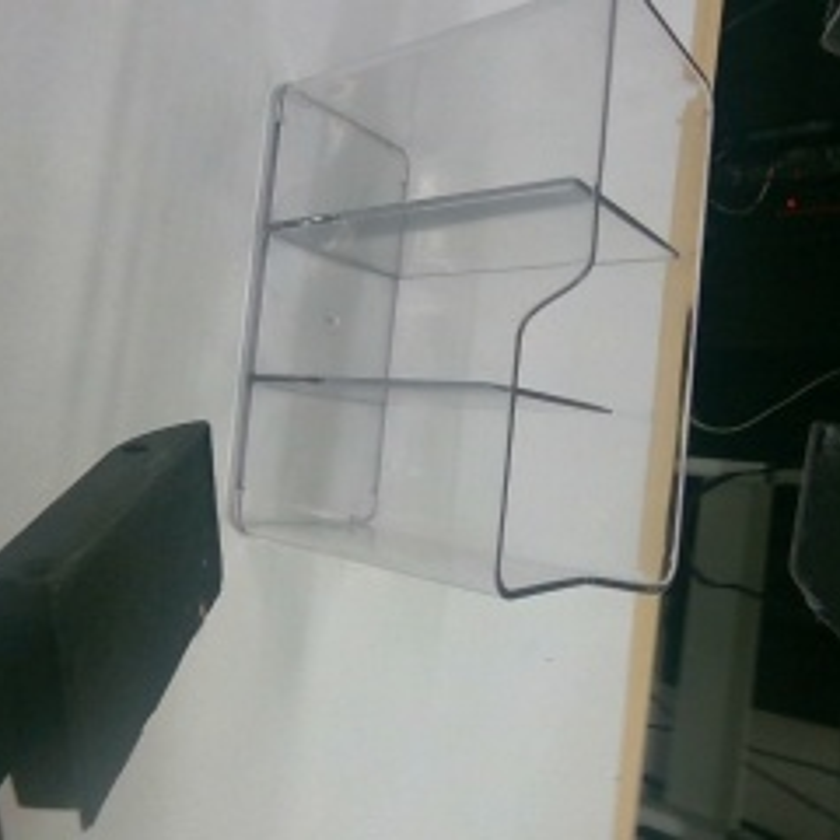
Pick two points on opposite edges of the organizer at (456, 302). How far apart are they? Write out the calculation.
Actual span: about 10.9 cm
Edges: (254, 275), (659, 305)
Apparent span = sqrt((659 - 254)^2 + (305 - 275)^2) = 406 px
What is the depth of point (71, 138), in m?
0.17
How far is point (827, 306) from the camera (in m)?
1.53
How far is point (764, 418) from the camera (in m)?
1.59
